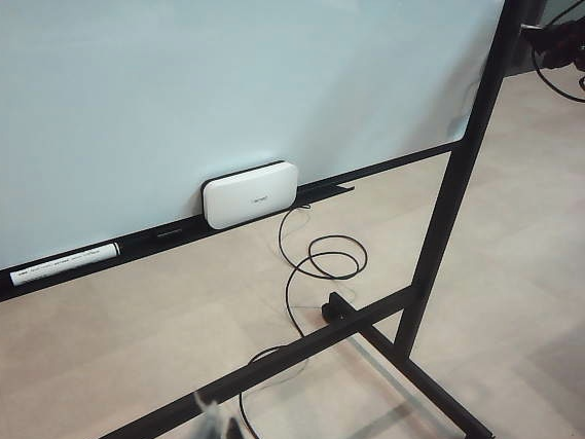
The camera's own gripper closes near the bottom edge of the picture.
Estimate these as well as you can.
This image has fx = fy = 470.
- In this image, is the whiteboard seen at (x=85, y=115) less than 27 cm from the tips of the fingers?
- no
